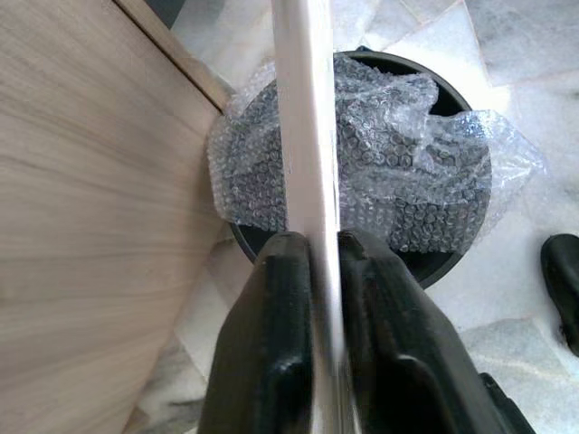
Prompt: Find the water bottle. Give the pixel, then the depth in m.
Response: Not found.

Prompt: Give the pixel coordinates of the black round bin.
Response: (451, 91)

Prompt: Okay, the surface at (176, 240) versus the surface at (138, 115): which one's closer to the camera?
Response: surface at (138, 115)

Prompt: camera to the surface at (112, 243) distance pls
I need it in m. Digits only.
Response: 0.382

